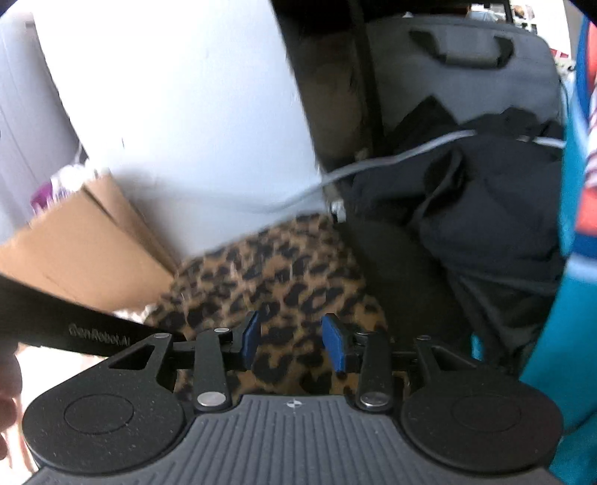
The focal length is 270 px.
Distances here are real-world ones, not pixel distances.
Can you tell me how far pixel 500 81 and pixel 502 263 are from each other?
35.2 centimetres

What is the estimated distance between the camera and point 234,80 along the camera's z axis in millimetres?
200

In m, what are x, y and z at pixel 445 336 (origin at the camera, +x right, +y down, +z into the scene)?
(0.118, 0.067, 0.183)

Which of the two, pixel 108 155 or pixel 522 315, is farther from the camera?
pixel 108 155

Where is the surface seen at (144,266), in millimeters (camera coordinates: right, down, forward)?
(-194, 20, 317)

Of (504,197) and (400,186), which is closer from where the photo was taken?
(504,197)

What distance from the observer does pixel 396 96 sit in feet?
1.232

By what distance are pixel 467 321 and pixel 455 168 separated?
16.4cm

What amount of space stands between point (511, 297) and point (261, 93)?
274 mm

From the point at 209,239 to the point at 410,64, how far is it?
1.327ft

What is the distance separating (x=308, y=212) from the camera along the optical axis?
275 mm

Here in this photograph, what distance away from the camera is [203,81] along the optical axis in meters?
0.199

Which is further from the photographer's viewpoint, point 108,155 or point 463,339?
point 108,155

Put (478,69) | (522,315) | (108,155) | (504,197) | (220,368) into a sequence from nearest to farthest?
(220,368) < (522,315) < (504,197) < (108,155) < (478,69)

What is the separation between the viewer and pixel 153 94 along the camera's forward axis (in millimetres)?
201

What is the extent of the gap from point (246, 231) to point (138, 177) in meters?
0.134

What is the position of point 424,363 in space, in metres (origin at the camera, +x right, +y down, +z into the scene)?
(0.037, 0.032, 0.067)

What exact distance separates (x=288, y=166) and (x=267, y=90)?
0.075m

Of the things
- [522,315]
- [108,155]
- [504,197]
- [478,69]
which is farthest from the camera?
[478,69]

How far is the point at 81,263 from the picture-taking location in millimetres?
317

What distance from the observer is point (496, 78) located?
0.290 metres

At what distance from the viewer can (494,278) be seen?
0.626 feet

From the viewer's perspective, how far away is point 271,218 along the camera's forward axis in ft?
0.917
